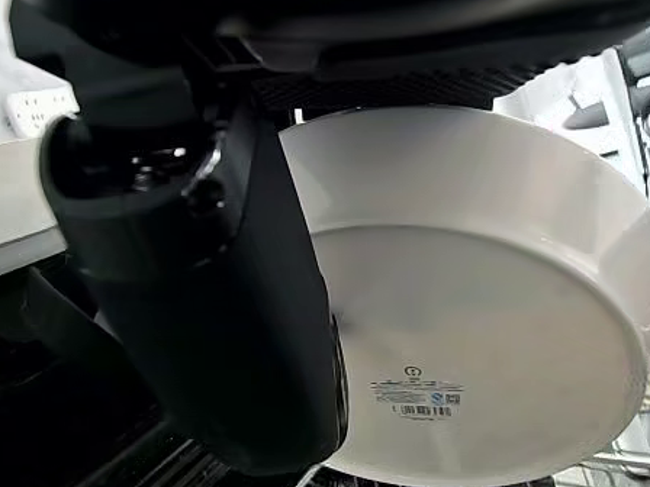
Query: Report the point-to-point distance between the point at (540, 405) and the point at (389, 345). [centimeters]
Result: 5.6 centimetres
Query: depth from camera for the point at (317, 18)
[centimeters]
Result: 4.6 centimetres
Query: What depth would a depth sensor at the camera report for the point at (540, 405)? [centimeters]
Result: 14.3 centimetres
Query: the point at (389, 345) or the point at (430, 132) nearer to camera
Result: the point at (430, 132)
